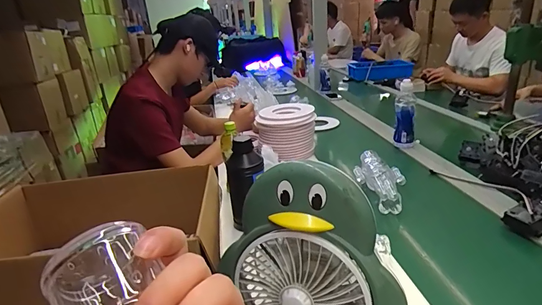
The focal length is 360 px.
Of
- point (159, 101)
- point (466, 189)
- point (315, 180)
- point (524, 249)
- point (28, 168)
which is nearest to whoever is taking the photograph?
point (315, 180)

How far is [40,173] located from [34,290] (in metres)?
1.840

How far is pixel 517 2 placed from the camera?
1.221m

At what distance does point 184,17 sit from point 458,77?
1.571 meters

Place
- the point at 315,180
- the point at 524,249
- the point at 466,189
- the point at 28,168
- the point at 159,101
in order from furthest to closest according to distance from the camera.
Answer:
the point at 28,168, the point at 159,101, the point at 466,189, the point at 524,249, the point at 315,180

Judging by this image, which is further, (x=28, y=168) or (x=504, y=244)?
(x=28, y=168)

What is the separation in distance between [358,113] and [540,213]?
4.039ft

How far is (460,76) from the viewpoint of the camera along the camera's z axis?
204.7cm

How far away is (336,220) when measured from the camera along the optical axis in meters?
0.432

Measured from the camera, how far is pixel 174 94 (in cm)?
131.5

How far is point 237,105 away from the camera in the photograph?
4.472 ft

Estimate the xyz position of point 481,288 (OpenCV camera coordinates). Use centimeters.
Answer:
(46.7, 30.3, 79.8)

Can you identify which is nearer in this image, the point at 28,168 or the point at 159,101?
the point at 159,101

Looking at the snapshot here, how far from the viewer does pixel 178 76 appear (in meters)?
1.293

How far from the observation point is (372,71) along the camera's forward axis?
94.74 inches

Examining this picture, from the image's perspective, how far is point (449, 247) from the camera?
0.832m

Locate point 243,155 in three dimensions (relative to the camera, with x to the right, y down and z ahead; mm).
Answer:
(-61, 8, 790)

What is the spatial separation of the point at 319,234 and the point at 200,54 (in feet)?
3.196

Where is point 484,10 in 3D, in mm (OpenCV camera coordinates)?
(1103, -731, 1851)

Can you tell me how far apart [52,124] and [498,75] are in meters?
2.790

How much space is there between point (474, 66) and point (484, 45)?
12.2cm

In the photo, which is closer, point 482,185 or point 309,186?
point 309,186

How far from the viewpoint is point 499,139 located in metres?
1.016
